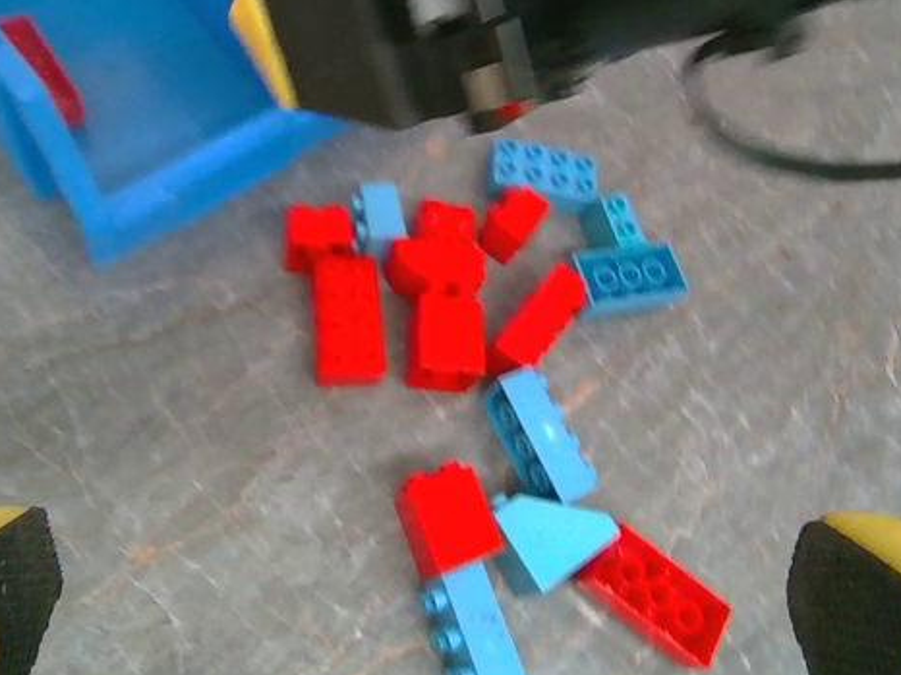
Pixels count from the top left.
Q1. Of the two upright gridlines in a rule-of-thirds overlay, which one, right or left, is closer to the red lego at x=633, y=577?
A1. right

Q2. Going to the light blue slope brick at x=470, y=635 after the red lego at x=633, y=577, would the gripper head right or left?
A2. left

